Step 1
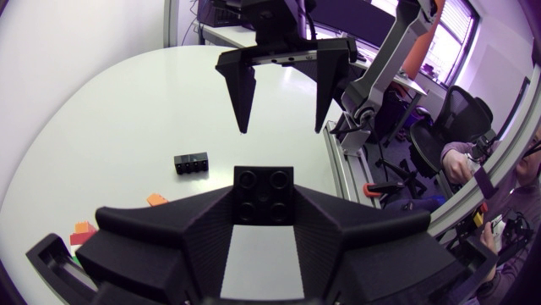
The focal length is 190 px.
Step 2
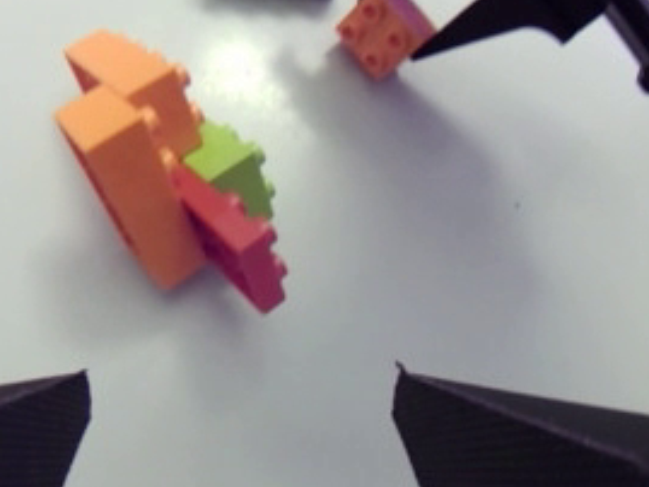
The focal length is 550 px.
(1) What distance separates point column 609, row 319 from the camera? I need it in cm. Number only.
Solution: 24.1
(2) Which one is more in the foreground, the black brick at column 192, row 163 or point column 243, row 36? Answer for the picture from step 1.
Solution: black brick at column 192, row 163
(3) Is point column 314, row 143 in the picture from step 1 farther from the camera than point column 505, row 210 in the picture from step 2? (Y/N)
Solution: Y
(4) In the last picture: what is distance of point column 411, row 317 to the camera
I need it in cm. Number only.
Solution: 21.5
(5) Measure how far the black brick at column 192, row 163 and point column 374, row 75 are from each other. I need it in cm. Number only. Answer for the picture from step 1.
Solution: 39.4
